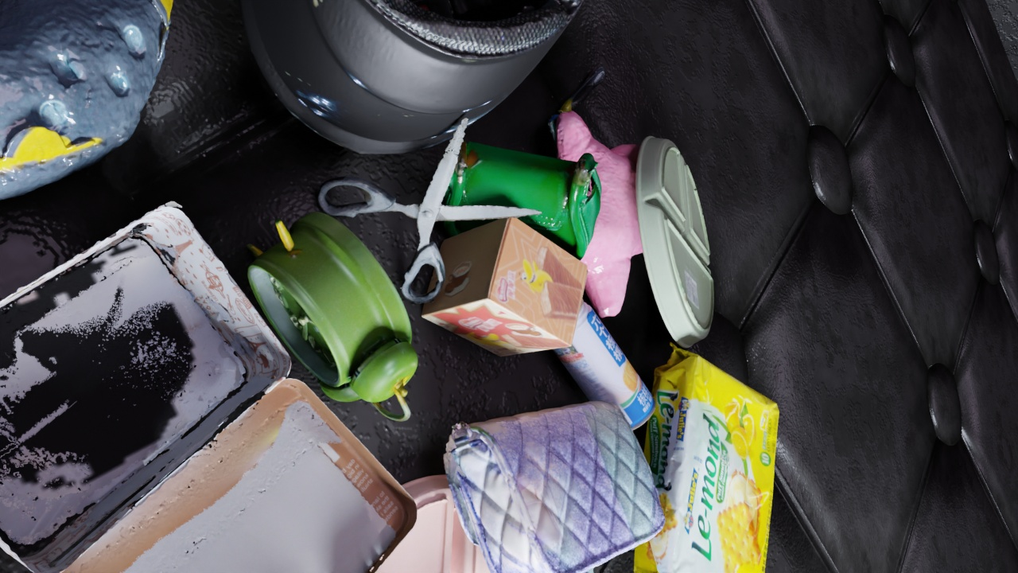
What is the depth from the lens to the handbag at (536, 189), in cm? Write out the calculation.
Opposite edges: (459, 156), (599, 213)
True size across the line of sight ≈ 12.7 cm
Apparent size = √((599 - 459)² + (213 - 156)²) = 151 px
Focal length ≈ 730 px
Depth = focal length · true size / apparent size = 730 · 12.7 / 151 = 61.4 cm
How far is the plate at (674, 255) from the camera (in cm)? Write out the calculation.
Opposite edges: (657, 137), (691, 346)
True size across the line of sight ≈ 22.5 cm
Apparent size = √((691 - 657)² + (346 - 137)²) = 212 px
Depth = focal length · true size / apparent size = 730 · 22.5 / 212 = 77.5 cm
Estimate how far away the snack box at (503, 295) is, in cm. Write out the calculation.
Opposite edges: (424, 304), (582, 303)
True size across the line of sight ≈ 13.3 cm
Apparent size = √((582 - 424)² + (304 - 303)²) = 158 px
Depth = focal length · true size / apparent size = 730 · 13.3 / 158 = 61.4 cm
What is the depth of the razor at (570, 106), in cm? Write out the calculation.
Opposite edges: (602, 67), (550, 135)
True size across the line of sight ≈ 9.0 cm
Apparent size = √((602 - 550)² + (135 - 67)²) = 86 px
Depth = focal length · true size / apparent size = 730 · 9.0 / 86 = 76.4 cm
